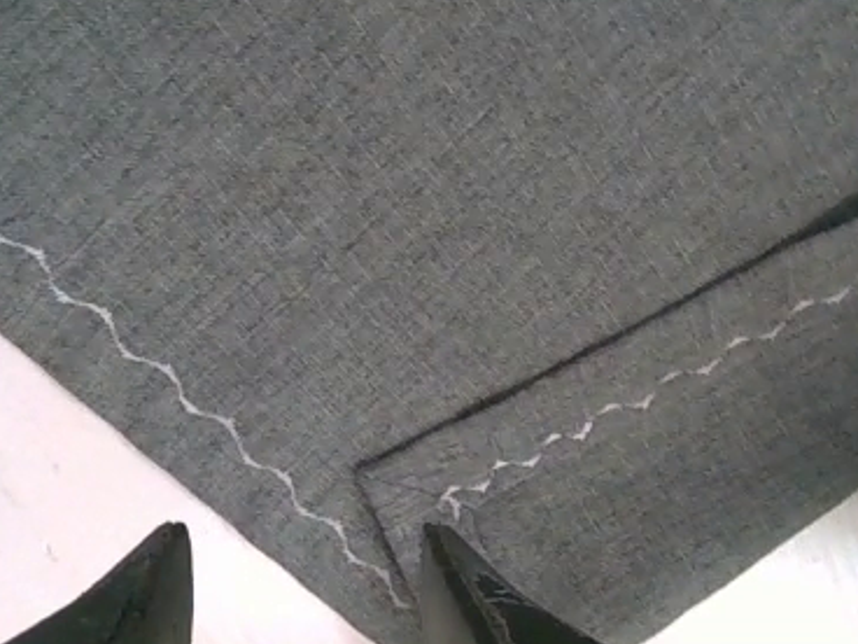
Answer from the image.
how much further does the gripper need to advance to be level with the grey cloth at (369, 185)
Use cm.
The grey cloth at (369, 185) is 11.6 cm ahead.
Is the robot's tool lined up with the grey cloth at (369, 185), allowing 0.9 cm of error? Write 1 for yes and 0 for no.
0
